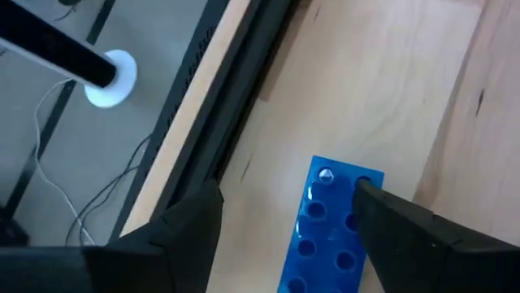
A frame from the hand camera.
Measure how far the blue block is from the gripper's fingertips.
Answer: roughly 2.8 centimeters
